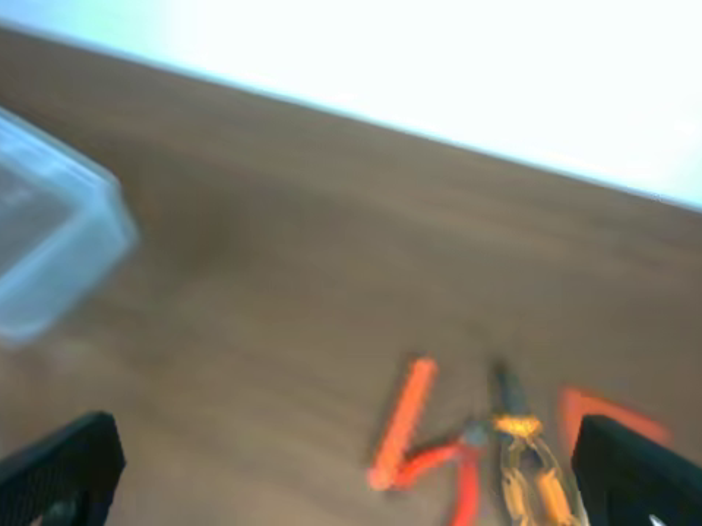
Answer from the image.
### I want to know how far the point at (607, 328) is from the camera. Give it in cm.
49.7 cm

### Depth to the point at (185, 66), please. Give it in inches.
27.7 in

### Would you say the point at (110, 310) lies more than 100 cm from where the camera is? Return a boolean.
false

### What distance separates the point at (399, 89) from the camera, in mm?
604 mm

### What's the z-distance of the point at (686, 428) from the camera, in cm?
44.4 cm

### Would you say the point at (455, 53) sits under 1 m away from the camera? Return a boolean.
true

